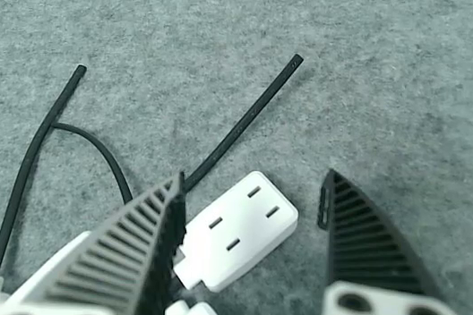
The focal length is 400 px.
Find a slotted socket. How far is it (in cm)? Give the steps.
Position in the image: (240, 237)
Edge pixels: (180, 279), (280, 193)
Apparent size = √((280 - 180)² + (279 - 193)²) = 132 px
Real size ≈ 5.7 cm
Distance from the camera = focal length × real size / apparent size = 400 × 5.7 / 132 = 17.3 cm
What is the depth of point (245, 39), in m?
0.257
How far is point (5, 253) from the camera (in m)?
0.199
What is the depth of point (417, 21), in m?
0.250
